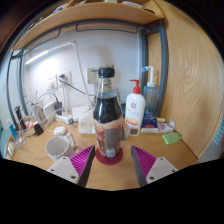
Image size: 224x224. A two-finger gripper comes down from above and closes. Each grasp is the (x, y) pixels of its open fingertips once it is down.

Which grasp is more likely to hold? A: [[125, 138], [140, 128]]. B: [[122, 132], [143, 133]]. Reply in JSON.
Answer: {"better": "B", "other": "slips"}

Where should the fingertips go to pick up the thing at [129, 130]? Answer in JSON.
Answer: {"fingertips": [[126, 131], [140, 133]]}

